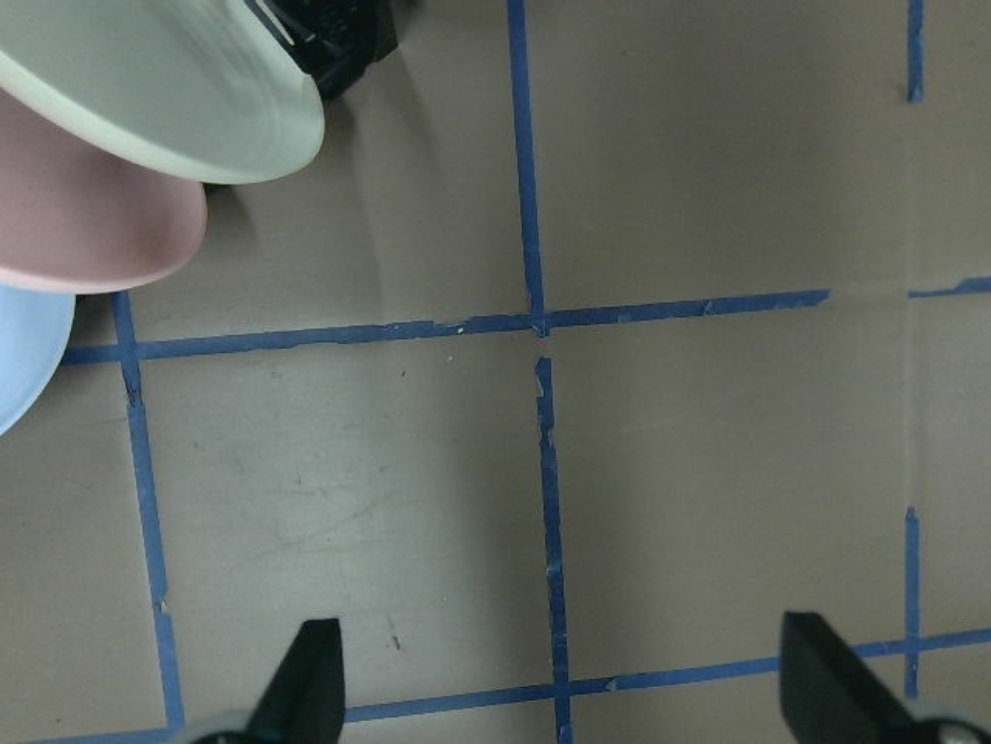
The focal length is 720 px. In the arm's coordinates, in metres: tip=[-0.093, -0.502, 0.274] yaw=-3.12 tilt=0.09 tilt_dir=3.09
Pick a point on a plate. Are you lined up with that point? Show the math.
Plate: at (180, 86)
Where the gripper would land: (477, 417)
Gap right in the picture ≈ -0.123 m
Gap up in the picture ≈ 0.158 m
Picture right, in the arm's axes = (cos(yaw), sin(yaw)) = (cos(-3.12), sin(-3.12)) = (-1.000, -0.022)
Picture up, in the arm's axes = (-sin(yaw), cos(yaw)) = (0.022, -1.000)
Move = gap right · picture right + gap up · picture up = -0.123 · (-1.000, -0.022) + 0.158 · (0.022, -1.000) = (0.126, -0.155) m
Target = tip + move = (-0.093, -0.502) + (0.126, -0.155) = (0.033, -0.657) m
Length of the move = √(0.126² + (-0.155)²) = 0.200 m
Lined up (within 0.02 m)? 0.200 ≥ 0.02, so no
